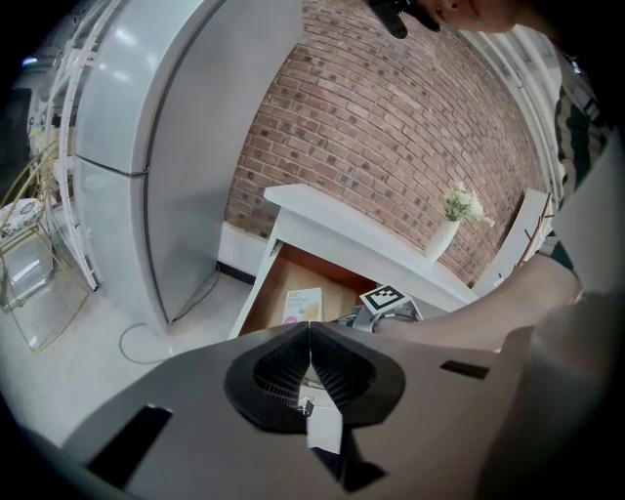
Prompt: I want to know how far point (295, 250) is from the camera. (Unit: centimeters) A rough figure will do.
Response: Roughly 40 cm from the viewpoint.

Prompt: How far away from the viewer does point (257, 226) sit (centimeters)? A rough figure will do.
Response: It's roughly 85 cm from the lens.

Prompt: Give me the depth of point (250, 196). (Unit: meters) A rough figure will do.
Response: Around 0.77 m.

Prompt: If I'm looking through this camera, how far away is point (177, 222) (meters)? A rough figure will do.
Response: Estimated at 0.40 m.

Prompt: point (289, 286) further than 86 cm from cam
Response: No.

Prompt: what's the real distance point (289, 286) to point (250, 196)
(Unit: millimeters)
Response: I get 616 mm.

